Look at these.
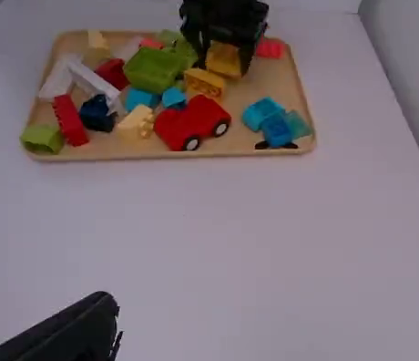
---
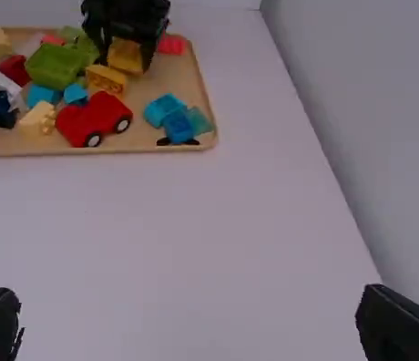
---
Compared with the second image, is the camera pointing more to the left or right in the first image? left
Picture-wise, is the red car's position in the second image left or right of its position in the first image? left
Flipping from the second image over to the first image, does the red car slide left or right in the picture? right
